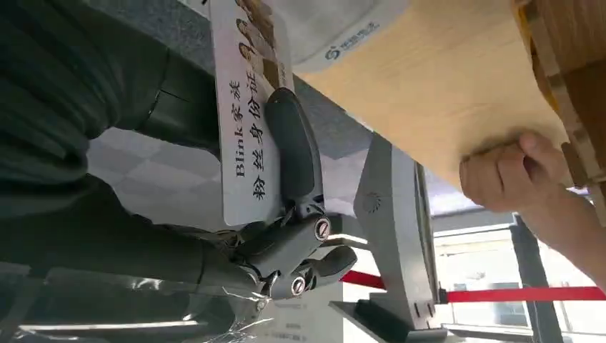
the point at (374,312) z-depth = 117.3 cm
